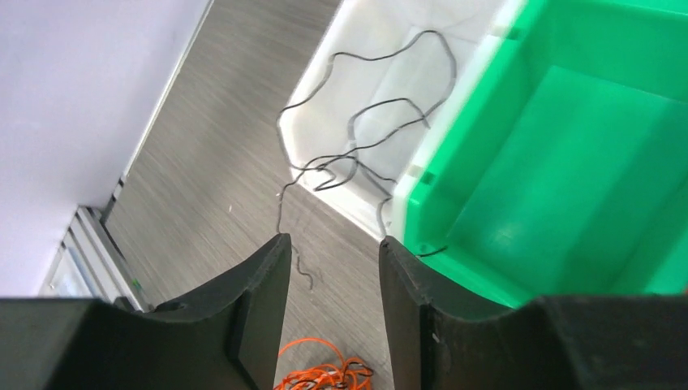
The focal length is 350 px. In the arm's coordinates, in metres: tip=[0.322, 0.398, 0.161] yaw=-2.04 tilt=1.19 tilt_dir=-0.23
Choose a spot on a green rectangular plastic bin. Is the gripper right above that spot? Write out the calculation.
Green rectangular plastic bin: at (548, 198)
Going straight down, the gripper lands at: (428, 262)
Error right in the picture ≈ 0.086 m
Error up in the picture ≈ 0.039 m
Picture right, in the arm's axes = (cos(yaw), sin(yaw)) = (cos(-2.04), sin(-2.04)) = (-0.452, -0.892)
Picture up, in the arm's axes = (-sin(yaw), cos(yaw)) = (0.892, -0.452)
Move = error right × picture right + error up × picture up = 0.086 × (-0.452, -0.892) + 0.039 × (0.892, -0.452) = (-0.004, -0.094) m
New position = tip + move = (0.322, 0.398) + (-0.004, -0.094) = (0.318, 0.304) m
Distance to move = √((-0.004)² + (-0.094)²) = 0.094 m
Lined up (within 0.02 m)? 0.094 ≥ 0.02, so no
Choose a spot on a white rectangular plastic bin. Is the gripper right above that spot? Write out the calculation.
White rectangular plastic bin: at (376, 26)
Going straight down, the gripper lands at: (428, 262)
Error right in the picture ≈ -0.014 m
Error up in the picture ≈ 0.181 m
Picture right, in the arm's axes = (cos(yaw), sin(yaw)) = (cos(-2.04), sin(-2.04)) = (-0.452, -0.892)
Picture up, in the arm's axes = (-sin(yaw), cos(yaw)) = (0.892, -0.452)
Move = error right × picture right + error up × picture up = -0.014 × (-0.452, -0.892) + 0.181 × (0.892, -0.452) = (0.168, -0.069) m
New position = tip + move = (0.322, 0.398) + (0.168, -0.069) = (0.490, 0.329) m
Distance to move = √(0.168² + (-0.069)²) = 0.182 m
Lined up (within 0.02 m)? 0.182 ≥ 0.02, so no
